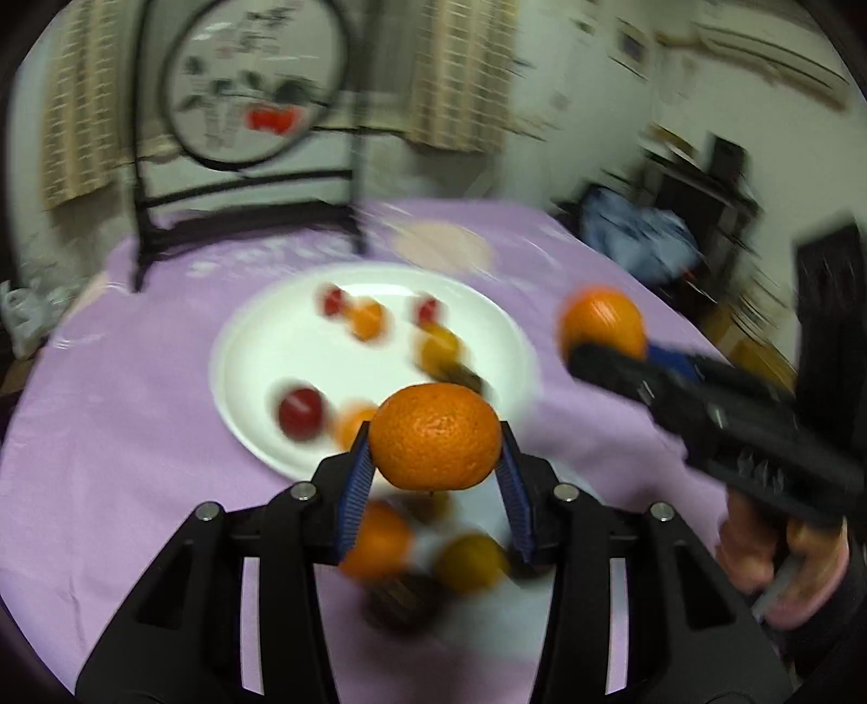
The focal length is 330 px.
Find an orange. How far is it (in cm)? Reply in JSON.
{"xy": [434, 436], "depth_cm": 9.7}
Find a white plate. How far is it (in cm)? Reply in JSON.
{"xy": [278, 343], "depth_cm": 27.5}
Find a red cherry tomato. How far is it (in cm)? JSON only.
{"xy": [302, 406], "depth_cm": 19.1}
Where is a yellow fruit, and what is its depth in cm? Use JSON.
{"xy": [471, 563], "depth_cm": 13.9}
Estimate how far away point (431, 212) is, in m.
0.573
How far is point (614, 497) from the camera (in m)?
0.204
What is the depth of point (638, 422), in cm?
26.3
